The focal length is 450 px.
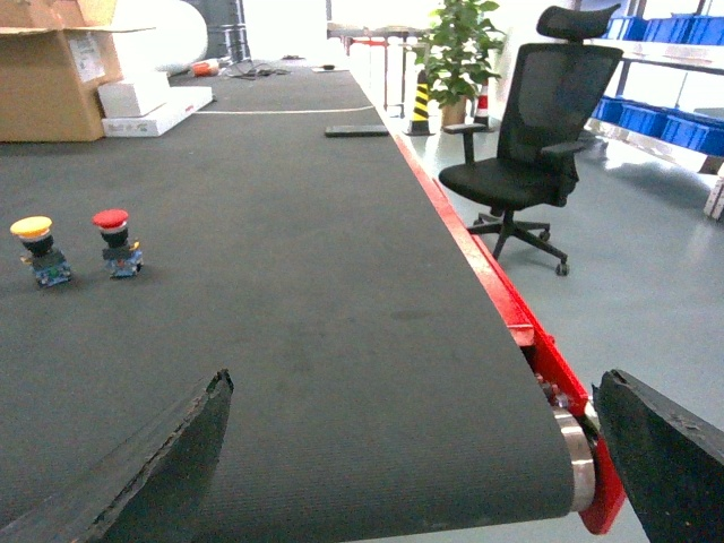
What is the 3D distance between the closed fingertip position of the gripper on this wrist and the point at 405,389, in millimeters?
315

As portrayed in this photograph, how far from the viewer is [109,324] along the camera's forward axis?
48.6 centimetres

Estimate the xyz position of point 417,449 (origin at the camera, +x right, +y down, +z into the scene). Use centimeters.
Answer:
(3.9, 13.3, 35.9)

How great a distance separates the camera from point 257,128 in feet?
4.163

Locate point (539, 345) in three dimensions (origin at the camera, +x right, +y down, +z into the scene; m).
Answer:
(0.181, 0.068, 0.482)

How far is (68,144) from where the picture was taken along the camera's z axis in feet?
3.656

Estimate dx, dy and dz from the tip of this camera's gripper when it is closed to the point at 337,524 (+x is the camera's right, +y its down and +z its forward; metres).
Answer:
(-0.032, 0.158, 0.235)

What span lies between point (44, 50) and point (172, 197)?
563 millimetres

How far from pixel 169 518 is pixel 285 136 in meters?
1.208

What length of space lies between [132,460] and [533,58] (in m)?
2.495

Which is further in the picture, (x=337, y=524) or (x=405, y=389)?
(x=405, y=389)

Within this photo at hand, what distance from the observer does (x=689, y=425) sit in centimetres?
8.1

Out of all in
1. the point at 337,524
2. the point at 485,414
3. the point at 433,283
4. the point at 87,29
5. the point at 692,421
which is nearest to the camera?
the point at 692,421

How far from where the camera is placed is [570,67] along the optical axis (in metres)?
2.039

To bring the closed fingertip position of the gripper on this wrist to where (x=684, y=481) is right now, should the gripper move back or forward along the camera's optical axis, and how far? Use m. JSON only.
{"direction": "back", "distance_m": 0.025}

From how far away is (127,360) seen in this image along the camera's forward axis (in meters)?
0.436

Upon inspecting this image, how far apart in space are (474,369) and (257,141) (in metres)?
0.921

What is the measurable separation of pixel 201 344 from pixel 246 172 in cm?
57.4

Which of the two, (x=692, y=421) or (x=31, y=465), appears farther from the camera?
(x=31, y=465)

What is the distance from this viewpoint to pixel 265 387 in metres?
0.407

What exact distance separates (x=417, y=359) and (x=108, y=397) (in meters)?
0.280

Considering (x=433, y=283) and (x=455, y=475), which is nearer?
(x=455, y=475)

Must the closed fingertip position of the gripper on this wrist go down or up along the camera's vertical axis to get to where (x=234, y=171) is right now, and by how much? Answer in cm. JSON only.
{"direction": "up", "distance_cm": 25.4}

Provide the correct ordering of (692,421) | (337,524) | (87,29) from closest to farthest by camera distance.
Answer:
1. (692,421)
2. (337,524)
3. (87,29)

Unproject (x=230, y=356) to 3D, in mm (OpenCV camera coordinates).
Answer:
(-135, 73, 442)

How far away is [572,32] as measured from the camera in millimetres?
2031

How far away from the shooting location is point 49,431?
364mm
